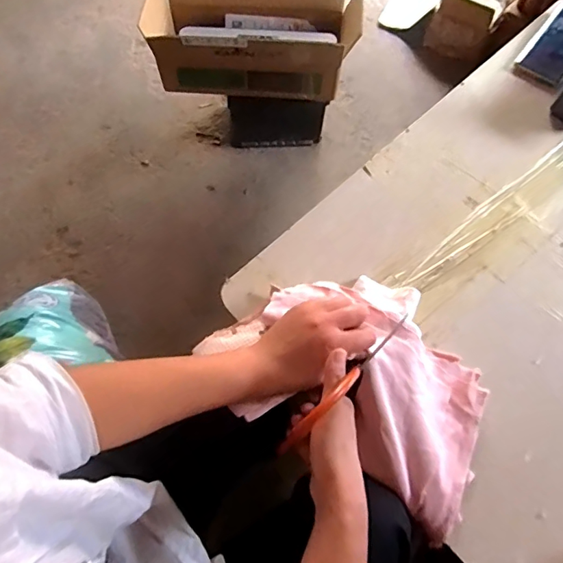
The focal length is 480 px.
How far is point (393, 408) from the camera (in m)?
0.499
